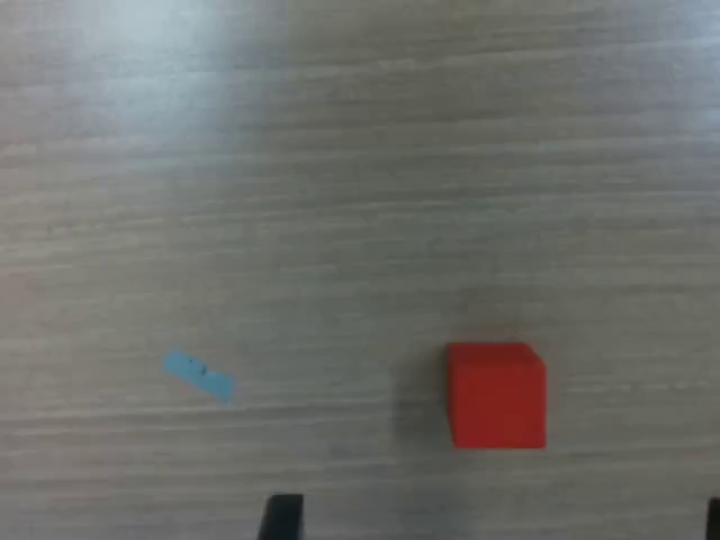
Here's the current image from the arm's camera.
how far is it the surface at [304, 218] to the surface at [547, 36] 9.0 cm
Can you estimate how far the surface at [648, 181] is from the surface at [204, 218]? 13.6 cm
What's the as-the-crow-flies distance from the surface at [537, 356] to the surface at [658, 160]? 6.9 cm
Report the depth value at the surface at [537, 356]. 20.2 cm
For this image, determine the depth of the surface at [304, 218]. 21.2 cm
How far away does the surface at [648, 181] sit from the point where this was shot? 20.9 cm
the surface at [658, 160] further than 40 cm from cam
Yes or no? no
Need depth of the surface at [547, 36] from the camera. 20.3 cm
